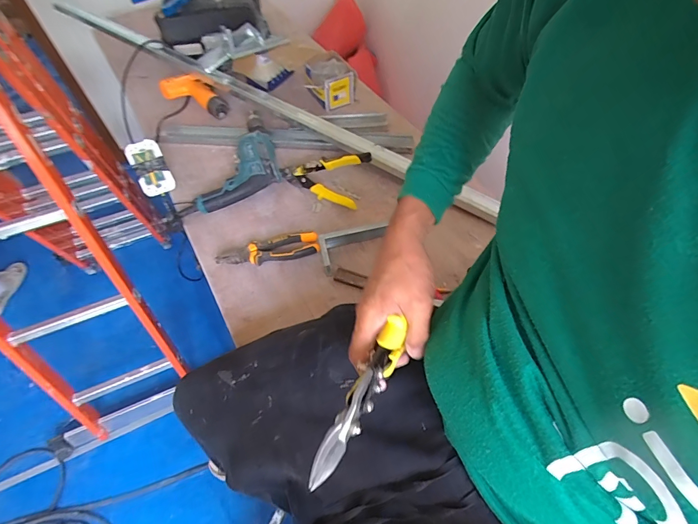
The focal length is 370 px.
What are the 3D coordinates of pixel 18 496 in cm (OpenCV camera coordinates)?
(-95.9, 67.9, 107.3)

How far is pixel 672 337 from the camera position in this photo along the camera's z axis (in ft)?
0.581

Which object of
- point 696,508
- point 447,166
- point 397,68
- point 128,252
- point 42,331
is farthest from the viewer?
point 397,68

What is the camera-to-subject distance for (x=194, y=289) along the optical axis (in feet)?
4.869

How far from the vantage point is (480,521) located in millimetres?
335

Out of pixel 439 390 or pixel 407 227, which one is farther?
pixel 407 227

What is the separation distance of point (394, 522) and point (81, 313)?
0.946m

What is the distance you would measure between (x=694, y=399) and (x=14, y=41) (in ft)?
3.981

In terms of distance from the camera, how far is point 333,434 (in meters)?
0.316

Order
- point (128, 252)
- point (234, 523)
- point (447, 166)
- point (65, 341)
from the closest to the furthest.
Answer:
point (447, 166) → point (234, 523) → point (65, 341) → point (128, 252)

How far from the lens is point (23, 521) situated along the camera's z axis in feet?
3.365

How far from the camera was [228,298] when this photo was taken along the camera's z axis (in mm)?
659

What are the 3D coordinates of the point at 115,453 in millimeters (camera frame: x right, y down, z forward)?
(-718, 590, 1139)

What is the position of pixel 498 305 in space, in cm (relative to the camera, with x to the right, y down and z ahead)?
(12.0, 3.5, 29.6)

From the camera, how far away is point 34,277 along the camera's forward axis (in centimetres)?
149.1

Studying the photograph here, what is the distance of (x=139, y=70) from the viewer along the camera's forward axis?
3.413ft

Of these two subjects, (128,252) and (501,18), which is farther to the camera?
(128,252)

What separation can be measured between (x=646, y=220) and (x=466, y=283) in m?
0.198

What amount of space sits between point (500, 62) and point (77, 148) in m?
1.069

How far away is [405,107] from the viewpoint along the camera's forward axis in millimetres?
1764

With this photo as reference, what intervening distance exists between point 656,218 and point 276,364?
41.4 cm

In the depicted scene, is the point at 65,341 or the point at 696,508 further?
the point at 65,341

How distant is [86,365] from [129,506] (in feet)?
1.665
